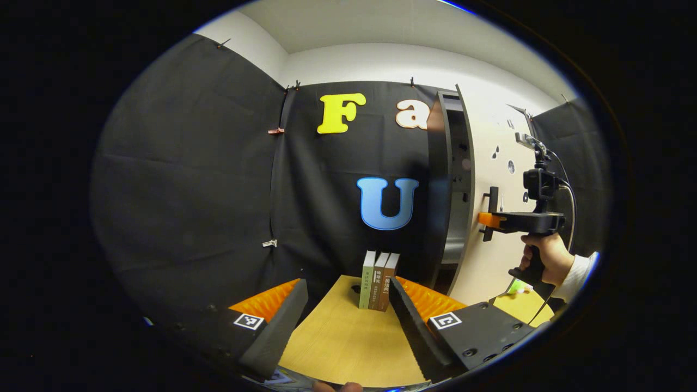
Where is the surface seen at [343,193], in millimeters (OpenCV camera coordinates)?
(-17, -36, 927)

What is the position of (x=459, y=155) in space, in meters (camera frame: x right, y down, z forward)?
(0.559, -0.245, 0.710)

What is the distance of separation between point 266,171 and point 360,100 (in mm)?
714

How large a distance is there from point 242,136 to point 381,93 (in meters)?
0.83

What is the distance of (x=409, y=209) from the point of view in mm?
891

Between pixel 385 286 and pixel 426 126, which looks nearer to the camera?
pixel 385 286

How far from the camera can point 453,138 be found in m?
0.71

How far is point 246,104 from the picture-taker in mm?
613

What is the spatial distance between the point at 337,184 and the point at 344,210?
0.525 feet

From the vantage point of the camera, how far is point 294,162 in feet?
3.00

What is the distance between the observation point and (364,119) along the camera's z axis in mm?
895

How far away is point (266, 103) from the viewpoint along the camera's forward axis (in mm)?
740

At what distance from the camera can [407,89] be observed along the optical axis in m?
0.85

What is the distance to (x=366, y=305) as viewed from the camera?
631 millimetres

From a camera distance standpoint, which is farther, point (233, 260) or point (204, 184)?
point (233, 260)

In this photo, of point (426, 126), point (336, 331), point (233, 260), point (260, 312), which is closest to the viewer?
point (260, 312)

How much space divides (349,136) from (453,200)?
659mm
